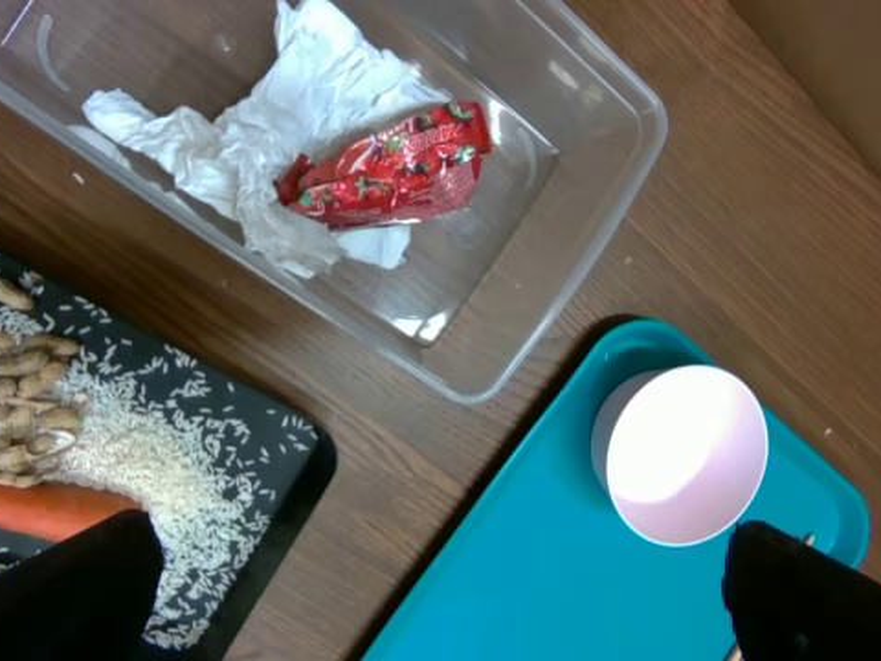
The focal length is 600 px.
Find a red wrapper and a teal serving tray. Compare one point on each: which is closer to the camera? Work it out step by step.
Red wrapper: pixel (402, 175), depth ≈ 31.0 cm
Teal serving tray: pixel (546, 586), depth ≈ 42.5 cm
Compare the depths: 31.0 < 42.5
Closer to the camera: red wrapper
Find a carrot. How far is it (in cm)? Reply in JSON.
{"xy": [48, 513], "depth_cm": 32.1}
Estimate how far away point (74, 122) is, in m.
0.32
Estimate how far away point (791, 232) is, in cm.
44.4
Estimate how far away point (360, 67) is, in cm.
32.9
